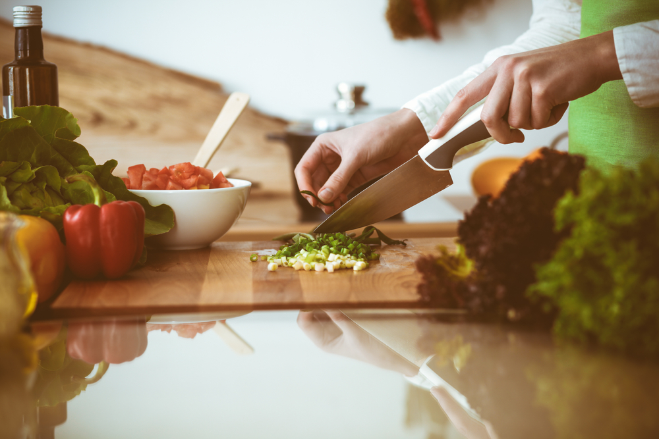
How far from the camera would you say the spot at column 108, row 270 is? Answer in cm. 88.6 centimetres
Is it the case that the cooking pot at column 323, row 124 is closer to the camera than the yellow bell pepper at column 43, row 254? no
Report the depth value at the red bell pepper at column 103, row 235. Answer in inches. 34.2 inches
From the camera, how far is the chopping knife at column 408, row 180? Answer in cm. 98.0 centimetres
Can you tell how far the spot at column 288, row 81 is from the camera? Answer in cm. 181.6 centimetres
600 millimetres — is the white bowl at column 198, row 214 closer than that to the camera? no
